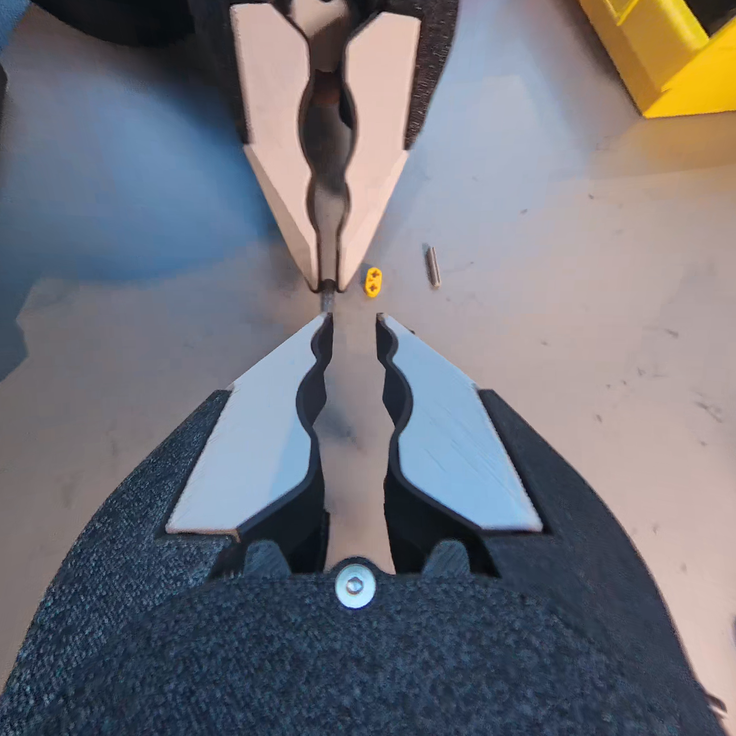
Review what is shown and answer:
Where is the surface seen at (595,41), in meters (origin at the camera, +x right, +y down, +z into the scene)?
(0.177, -0.256, 0.275)

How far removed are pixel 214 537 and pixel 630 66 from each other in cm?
37.6

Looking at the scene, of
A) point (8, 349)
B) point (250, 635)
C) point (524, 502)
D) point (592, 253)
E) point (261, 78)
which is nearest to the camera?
point (250, 635)

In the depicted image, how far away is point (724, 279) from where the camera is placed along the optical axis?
0.229 meters

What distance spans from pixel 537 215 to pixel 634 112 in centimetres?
13.4

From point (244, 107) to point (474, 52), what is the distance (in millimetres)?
220

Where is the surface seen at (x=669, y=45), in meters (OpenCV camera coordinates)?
(0.184, -0.198, 0.216)

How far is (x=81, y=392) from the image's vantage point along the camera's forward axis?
15.8 centimetres

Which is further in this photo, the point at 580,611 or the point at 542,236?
the point at 542,236

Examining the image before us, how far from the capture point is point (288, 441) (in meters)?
0.080

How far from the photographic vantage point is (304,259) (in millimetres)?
156

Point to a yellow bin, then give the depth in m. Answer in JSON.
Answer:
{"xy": [672, 64], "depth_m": 0.217}

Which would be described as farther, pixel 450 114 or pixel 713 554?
pixel 450 114

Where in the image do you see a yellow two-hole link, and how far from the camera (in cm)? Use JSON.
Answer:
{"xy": [373, 282], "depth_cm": 18.9}

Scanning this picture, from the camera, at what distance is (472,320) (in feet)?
0.643

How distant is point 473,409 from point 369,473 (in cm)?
9.0

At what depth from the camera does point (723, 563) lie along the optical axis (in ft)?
0.595

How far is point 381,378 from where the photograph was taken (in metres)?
0.180

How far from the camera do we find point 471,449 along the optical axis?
7.9cm

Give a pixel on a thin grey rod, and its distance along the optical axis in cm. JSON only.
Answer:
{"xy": [433, 266], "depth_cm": 19.7}
